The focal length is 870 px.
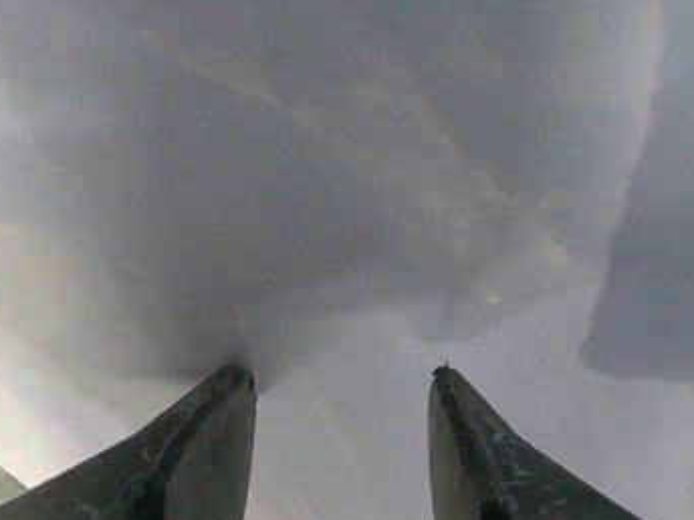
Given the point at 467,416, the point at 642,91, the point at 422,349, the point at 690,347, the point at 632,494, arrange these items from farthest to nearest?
the point at 632,494 → the point at 690,347 → the point at 422,349 → the point at 642,91 → the point at 467,416

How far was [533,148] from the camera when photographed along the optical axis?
0.446ft

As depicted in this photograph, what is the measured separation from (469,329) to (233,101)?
6.5 cm

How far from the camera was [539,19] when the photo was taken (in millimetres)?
122

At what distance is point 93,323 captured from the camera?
135 millimetres

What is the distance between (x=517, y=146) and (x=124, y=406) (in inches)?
3.06

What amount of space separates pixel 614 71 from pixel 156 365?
8.6 cm

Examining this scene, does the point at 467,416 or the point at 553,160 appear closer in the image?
the point at 467,416

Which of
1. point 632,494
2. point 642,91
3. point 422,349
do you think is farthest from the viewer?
point 632,494

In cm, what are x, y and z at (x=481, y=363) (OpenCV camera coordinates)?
(2.6, 2.0, 16.5)

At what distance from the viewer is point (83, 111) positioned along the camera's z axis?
11.2cm

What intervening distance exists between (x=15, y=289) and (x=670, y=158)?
0.349ft

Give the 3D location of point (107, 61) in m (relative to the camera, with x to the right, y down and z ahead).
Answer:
(-0.029, -0.025, 0.109)

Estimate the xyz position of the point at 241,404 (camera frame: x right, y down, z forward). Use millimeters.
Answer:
(-17, 23, 138)

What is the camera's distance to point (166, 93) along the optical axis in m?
0.114

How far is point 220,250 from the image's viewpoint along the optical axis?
0.132 metres

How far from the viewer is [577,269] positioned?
15.6 cm

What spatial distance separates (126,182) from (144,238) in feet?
0.033

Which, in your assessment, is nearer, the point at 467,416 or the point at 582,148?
the point at 467,416

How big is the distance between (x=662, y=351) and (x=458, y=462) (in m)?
0.094

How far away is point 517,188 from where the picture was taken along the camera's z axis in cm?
14.0

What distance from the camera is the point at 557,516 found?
8.2cm

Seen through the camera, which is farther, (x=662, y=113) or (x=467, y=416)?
(x=662, y=113)
